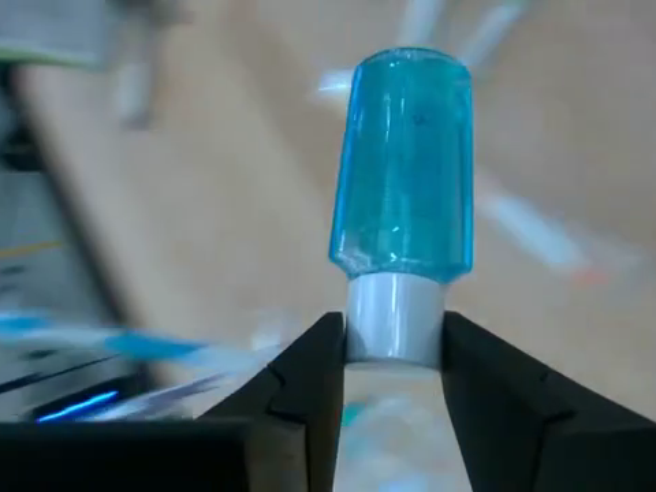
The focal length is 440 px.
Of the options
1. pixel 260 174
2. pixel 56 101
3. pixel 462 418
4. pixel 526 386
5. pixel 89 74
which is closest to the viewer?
pixel 526 386

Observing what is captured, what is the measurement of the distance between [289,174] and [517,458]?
0.874 ft

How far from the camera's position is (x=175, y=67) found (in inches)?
14.82

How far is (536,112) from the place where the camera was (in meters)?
0.20

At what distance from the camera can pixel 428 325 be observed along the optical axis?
0.304 feet

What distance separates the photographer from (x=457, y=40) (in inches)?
8.83

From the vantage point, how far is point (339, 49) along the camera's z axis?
0.27 metres

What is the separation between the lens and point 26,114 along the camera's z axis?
0.58m

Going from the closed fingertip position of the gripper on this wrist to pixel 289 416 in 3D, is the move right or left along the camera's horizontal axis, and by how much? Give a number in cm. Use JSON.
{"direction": "left", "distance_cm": 2.1}

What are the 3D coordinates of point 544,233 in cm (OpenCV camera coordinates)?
(10.5, -0.6, 20.9)

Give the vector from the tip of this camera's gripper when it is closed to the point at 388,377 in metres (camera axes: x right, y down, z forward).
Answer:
(0.024, 0.064, 0.173)

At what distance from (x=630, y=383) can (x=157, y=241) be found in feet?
1.28

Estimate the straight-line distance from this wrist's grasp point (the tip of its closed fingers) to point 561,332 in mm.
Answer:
144

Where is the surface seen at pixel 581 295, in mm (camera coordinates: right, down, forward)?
(120, 24, 203)

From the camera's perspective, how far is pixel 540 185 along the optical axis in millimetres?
208

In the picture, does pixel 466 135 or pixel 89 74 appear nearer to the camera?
pixel 466 135

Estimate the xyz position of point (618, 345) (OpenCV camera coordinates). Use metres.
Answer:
(0.134, 0.046, 0.196)

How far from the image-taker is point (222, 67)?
13.42 inches

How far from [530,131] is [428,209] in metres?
0.14

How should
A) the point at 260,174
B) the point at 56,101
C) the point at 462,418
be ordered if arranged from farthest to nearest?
the point at 56,101 → the point at 260,174 → the point at 462,418

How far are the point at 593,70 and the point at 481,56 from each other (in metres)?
0.05

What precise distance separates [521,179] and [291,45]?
0.575ft

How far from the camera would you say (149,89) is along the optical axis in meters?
0.41

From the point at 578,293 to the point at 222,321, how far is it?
0.28 metres

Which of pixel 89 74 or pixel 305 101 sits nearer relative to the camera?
pixel 305 101

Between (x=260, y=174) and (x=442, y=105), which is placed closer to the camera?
(x=442, y=105)

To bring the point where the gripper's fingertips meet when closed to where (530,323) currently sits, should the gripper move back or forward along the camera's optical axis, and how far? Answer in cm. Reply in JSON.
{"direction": "forward", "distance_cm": 11.1}
